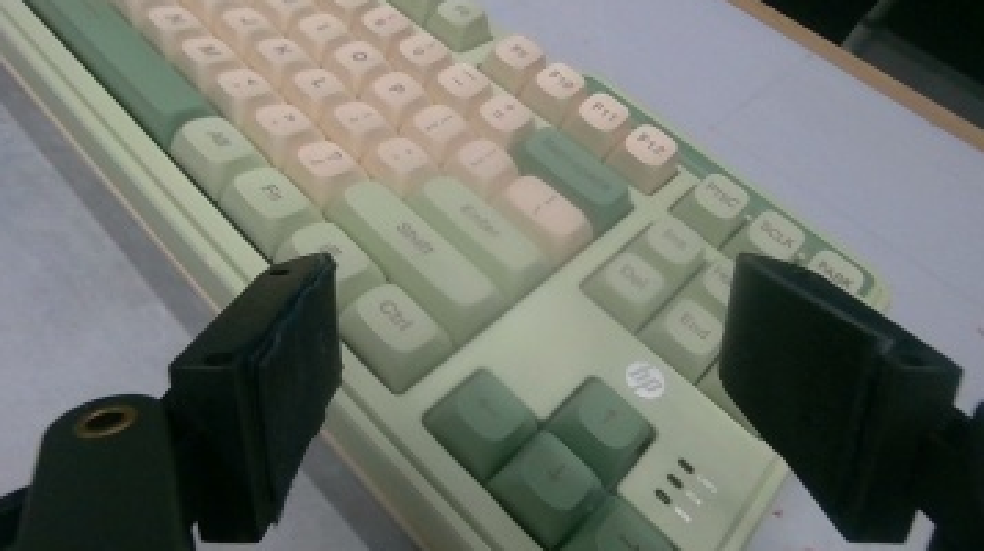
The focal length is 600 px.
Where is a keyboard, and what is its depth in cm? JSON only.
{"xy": [301, 103], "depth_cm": 17.7}
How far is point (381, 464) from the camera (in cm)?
12.6
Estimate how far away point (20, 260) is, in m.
0.153
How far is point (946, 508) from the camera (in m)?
0.064
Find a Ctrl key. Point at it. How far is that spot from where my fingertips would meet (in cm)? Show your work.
Where the fingertips would meet: at (531, 310), depth ~ 11.2 cm
Ctrl key: at (392, 337), depth ~ 13.2 cm
Forward = object depth - fingertip depth = 13.2 - 11.2 = 2.0 cm
Right of the fingertips ~ -2.9 cm
Down from the fingertips ~ 0.7 cm
Total distance = sqrt(forward**2 + right**2 + down**2) = sqrt(2.0**2 + (-2.9)**2 + 0.7**2) = 3.6 cm
